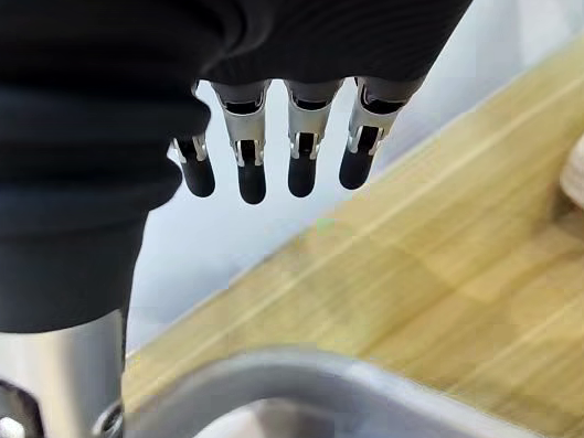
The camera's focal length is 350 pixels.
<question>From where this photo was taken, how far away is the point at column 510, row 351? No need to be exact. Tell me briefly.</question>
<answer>Maybe 16 centimetres.</answer>
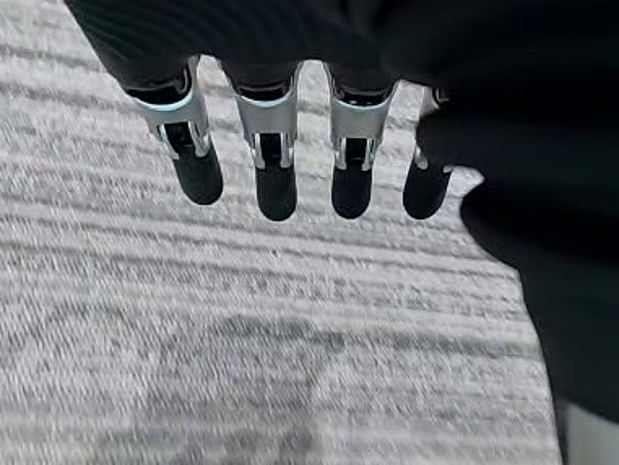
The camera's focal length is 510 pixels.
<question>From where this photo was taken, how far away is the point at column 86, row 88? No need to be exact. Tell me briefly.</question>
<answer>Maybe 28 centimetres.</answer>
